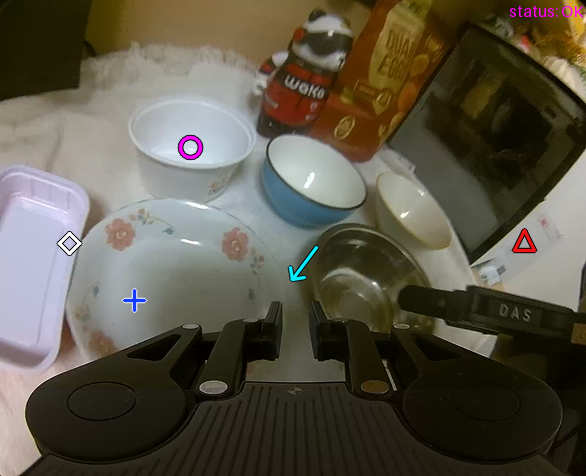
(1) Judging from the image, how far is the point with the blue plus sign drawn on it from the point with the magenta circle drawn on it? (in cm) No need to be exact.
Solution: 24 centimeters
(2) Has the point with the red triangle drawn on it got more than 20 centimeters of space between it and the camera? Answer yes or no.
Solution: yes
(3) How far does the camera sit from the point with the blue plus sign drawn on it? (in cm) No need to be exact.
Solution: 20 centimeters
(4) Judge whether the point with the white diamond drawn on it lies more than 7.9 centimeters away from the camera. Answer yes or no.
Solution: yes
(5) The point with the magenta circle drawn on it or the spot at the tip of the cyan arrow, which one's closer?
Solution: the spot at the tip of the cyan arrow
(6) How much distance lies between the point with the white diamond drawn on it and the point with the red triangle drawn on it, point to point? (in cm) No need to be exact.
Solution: 81 centimeters
